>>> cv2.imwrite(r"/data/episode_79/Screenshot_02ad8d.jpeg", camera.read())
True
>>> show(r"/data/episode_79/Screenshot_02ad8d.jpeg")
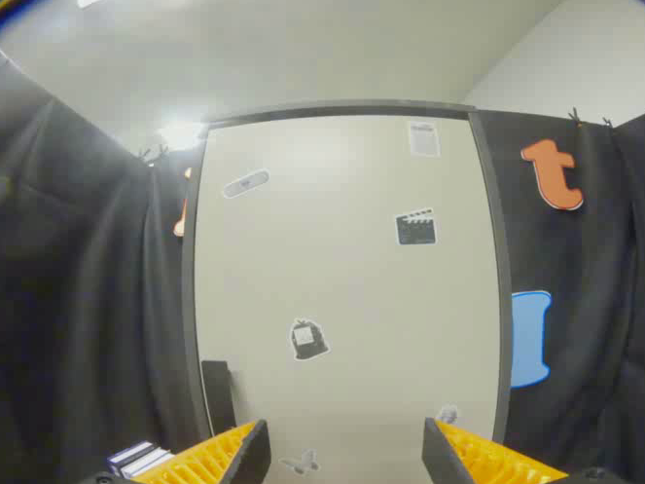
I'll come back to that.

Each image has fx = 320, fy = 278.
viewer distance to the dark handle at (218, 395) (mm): 291
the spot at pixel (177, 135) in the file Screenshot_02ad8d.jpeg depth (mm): 2245
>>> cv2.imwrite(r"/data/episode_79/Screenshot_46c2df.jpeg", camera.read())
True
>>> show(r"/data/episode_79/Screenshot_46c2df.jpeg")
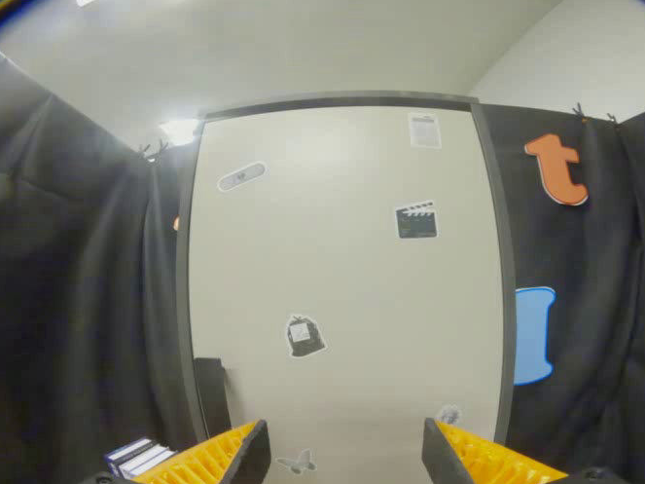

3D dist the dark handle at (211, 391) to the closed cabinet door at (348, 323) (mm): 169
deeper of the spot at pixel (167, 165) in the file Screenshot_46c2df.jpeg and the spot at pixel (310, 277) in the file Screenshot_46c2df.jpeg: spot at pixel (167, 165) in the file Screenshot_46c2df.jpeg
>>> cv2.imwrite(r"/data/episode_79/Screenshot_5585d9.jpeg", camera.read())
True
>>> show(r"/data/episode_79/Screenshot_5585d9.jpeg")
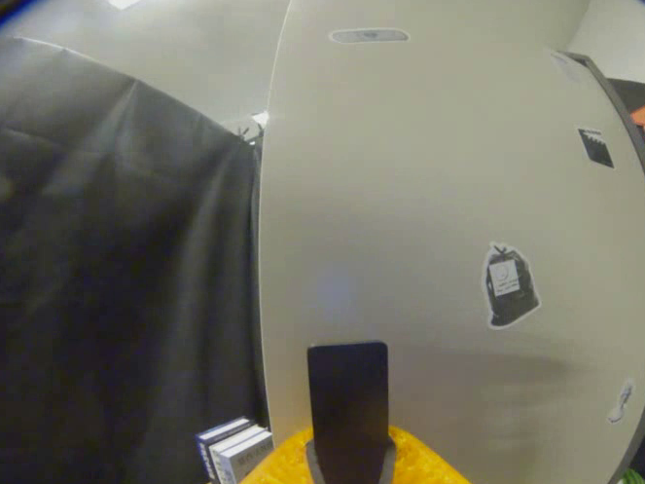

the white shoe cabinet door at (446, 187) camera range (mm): 161
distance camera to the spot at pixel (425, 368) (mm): 139
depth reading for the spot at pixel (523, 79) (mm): 178
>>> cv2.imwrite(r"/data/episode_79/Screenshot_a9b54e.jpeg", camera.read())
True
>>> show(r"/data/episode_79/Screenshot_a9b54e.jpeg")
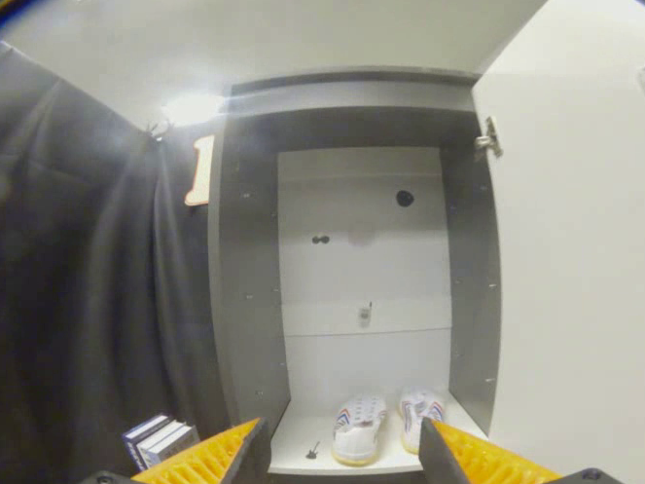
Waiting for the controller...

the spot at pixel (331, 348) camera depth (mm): 622
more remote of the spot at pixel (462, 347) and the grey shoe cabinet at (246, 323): spot at pixel (462, 347)
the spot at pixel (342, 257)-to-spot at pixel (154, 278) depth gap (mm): 315
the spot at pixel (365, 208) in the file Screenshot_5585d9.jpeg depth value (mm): 161
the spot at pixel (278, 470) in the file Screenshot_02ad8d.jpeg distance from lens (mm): 290
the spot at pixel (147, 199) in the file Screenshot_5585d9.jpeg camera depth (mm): 805
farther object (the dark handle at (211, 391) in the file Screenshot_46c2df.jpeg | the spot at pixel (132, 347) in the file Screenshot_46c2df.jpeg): spot at pixel (132, 347) in the file Screenshot_46c2df.jpeg
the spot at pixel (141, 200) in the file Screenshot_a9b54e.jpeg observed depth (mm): 965
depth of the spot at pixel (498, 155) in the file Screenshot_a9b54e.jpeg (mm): 357
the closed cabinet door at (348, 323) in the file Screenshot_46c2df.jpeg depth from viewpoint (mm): 316
